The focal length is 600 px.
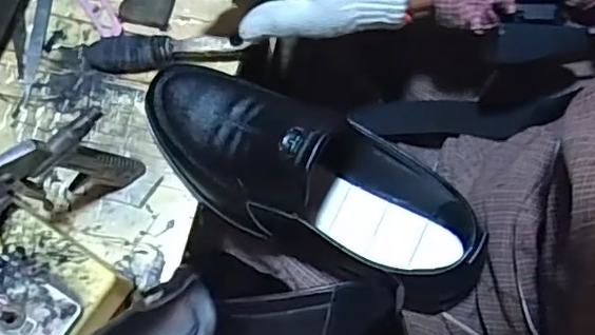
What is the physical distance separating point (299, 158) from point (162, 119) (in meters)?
0.126

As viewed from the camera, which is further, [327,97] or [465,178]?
[327,97]

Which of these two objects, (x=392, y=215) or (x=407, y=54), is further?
(x=407, y=54)

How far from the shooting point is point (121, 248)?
47.6 cm

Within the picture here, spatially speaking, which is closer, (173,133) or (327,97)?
(173,133)

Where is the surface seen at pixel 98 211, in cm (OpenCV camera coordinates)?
(-16.0, 3.5, 48.4)

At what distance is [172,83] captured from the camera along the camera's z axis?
1.521 feet

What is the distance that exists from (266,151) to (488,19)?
184mm

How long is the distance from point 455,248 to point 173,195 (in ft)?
0.739

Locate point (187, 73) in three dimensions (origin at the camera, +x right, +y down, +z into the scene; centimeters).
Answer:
(-8.6, -7.3, 46.8)

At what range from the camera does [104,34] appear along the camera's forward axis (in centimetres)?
53.2

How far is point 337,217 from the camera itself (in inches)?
18.70

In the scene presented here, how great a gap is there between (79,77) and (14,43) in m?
0.068

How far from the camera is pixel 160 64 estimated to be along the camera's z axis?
0.511 metres

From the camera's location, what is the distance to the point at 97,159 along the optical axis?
444 mm

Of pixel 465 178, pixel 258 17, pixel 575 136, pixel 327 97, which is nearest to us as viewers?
pixel 575 136

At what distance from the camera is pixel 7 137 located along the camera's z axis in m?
0.505

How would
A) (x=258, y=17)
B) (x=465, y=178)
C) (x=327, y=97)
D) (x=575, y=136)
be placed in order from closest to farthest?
1. (x=575, y=136)
2. (x=258, y=17)
3. (x=465, y=178)
4. (x=327, y=97)

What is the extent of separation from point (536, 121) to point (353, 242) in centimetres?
17.6

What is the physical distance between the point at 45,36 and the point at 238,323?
328 millimetres

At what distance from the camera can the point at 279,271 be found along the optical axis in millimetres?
524

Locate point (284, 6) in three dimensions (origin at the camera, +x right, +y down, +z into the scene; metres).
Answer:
(-0.010, -0.118, 0.440)

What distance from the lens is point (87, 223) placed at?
482 mm
